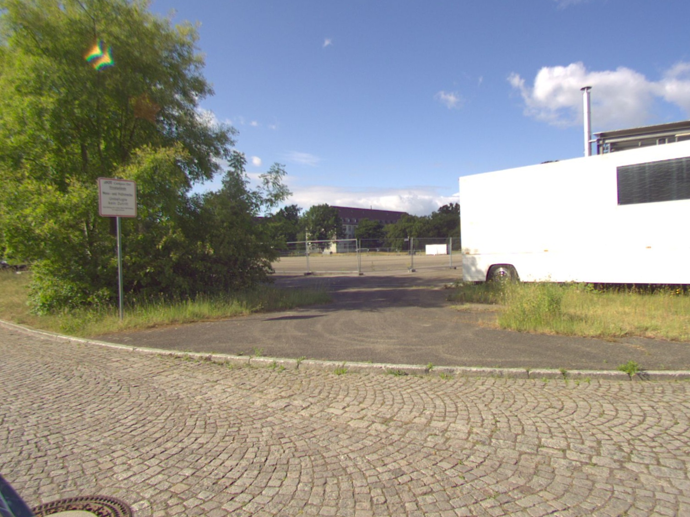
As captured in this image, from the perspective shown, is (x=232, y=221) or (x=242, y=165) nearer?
(x=242, y=165)

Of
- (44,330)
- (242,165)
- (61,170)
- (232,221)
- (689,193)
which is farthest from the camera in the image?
(232,221)

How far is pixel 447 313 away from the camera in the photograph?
10.4m

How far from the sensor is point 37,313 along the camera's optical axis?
11.3m

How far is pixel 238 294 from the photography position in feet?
39.9

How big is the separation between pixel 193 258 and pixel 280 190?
3.28m

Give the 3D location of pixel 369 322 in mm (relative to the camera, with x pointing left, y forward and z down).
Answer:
(-497, 9375, 1280)

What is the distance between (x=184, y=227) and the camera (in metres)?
13.0

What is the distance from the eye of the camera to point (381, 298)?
14.3 m

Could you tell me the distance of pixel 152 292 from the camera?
11262 mm

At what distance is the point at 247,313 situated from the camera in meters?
10.8

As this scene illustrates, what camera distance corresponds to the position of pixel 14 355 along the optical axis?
736cm

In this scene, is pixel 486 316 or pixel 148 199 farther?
pixel 148 199

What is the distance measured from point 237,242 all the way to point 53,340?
184 inches

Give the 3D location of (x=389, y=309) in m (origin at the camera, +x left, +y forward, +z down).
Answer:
(-1.10, 11.28, 1.23)

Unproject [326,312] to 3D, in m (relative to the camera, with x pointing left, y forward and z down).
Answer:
(0.45, 11.10, 1.28)

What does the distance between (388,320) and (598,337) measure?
3.94 m

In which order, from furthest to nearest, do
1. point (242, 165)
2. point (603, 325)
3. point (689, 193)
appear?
point (242, 165)
point (689, 193)
point (603, 325)

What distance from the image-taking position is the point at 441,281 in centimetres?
2076

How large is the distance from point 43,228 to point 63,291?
140cm

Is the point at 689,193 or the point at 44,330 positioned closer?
the point at 44,330

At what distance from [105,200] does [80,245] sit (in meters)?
3.74

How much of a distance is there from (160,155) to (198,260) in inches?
116
